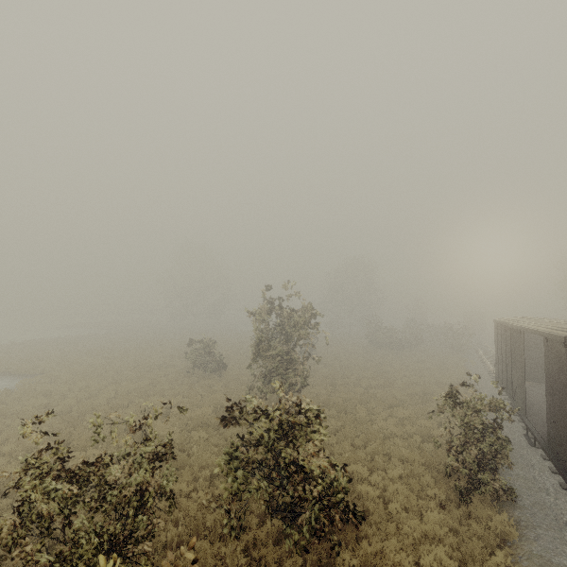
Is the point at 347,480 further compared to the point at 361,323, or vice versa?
the point at 361,323

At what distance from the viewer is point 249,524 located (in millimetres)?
7959

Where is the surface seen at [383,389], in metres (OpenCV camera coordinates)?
(6.93, 7.46, 21.43)

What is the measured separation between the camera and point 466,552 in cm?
744

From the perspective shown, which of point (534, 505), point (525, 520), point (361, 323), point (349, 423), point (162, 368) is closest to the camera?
point (525, 520)

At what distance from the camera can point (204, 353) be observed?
23.4 m

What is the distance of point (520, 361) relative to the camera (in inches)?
500

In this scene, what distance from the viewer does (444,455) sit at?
1167 cm

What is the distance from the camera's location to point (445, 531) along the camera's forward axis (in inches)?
306

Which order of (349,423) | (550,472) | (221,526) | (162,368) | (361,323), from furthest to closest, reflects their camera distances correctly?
(361,323) → (162,368) → (349,423) → (550,472) → (221,526)

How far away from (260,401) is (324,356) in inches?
971

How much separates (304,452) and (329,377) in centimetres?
1624

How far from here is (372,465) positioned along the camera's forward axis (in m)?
10.9

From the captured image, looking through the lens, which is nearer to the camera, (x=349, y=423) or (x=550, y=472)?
(x=550, y=472)

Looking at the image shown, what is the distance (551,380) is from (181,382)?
19891 millimetres

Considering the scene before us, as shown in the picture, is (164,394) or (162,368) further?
(162,368)

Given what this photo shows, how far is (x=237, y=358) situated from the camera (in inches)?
1181

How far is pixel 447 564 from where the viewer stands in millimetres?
6991

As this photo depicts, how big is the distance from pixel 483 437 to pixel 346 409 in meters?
8.08
